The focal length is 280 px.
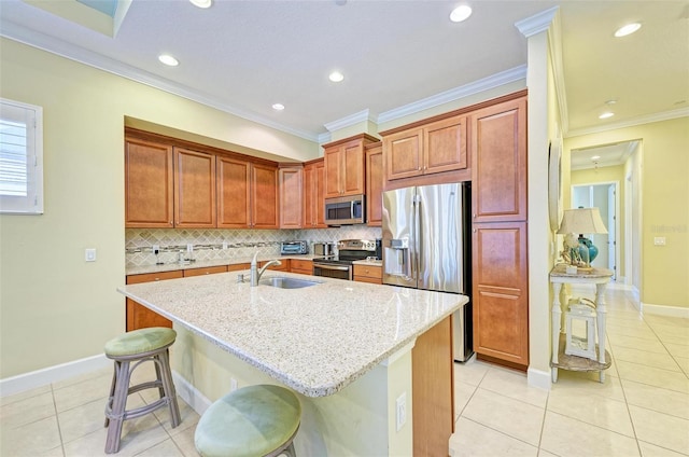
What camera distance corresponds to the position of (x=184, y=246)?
3865 mm

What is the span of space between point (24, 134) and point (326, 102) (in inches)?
115

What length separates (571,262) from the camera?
2.66m

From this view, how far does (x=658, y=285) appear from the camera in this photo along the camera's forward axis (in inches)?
164

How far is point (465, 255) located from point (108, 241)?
349 cm

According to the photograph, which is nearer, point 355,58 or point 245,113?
point 355,58

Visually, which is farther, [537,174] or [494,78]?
[494,78]

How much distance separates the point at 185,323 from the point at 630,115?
5969 mm

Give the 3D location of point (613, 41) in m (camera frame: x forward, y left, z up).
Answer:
(2.49, -2.37, 1.65)

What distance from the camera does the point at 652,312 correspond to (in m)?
4.20

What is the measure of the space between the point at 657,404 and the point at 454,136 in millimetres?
2581

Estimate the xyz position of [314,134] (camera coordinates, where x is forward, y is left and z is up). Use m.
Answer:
(4.88, 0.51, 1.63)

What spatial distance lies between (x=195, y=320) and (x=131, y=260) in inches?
112

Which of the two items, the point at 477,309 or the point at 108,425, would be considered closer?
the point at 108,425

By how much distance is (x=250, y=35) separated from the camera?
2439 mm

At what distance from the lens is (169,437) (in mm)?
1768

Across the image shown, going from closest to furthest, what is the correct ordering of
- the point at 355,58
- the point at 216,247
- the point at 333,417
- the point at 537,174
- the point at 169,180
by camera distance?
the point at 333,417 < the point at 537,174 < the point at 355,58 < the point at 169,180 < the point at 216,247

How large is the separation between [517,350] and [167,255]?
13.3ft

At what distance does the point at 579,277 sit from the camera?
2242 millimetres

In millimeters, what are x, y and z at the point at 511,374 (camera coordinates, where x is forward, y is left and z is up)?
(2490, -1480, -1289)

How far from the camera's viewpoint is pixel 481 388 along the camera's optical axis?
228cm

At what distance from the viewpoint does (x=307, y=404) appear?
50.5 inches

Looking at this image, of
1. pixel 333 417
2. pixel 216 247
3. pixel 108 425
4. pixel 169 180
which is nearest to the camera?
pixel 333 417
